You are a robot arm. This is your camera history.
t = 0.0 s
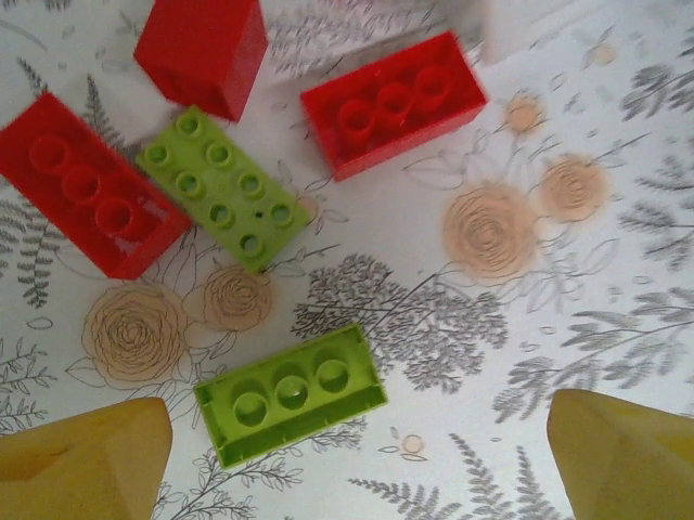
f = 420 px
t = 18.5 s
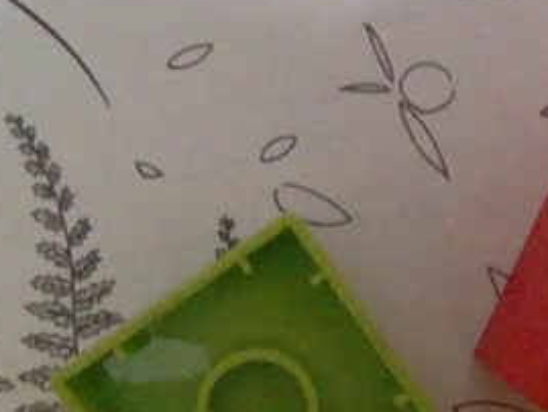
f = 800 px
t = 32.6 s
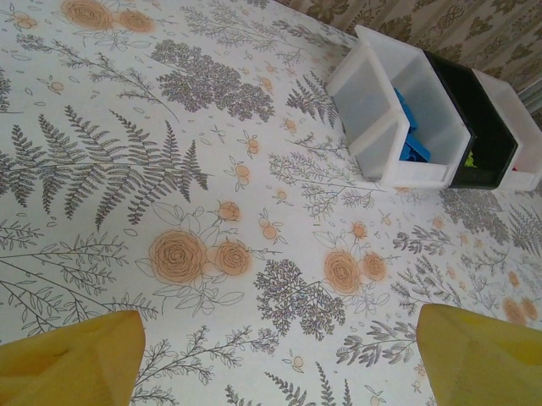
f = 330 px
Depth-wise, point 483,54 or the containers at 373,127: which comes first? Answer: the containers at 373,127
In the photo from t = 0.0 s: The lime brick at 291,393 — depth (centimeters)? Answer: 15.6 cm
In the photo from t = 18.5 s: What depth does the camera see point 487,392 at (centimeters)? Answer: 9.8 cm
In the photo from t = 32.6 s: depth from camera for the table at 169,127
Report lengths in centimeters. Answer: 28.1 cm
